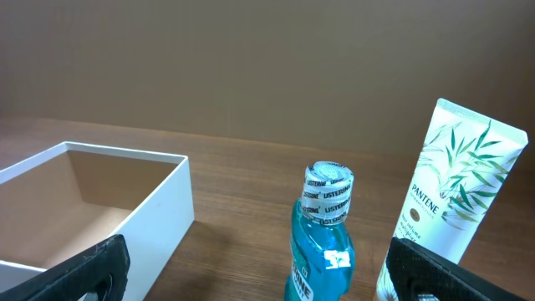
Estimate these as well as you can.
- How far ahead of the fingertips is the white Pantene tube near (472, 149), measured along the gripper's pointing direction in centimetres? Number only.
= 8.8
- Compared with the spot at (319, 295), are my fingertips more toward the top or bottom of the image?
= top
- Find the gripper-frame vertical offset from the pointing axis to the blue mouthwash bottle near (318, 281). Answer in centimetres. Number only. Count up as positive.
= -8.1
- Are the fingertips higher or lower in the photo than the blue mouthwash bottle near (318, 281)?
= higher
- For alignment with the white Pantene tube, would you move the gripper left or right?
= right
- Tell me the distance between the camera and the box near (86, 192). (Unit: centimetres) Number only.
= 39.6
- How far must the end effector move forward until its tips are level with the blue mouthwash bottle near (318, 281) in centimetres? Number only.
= 5.3
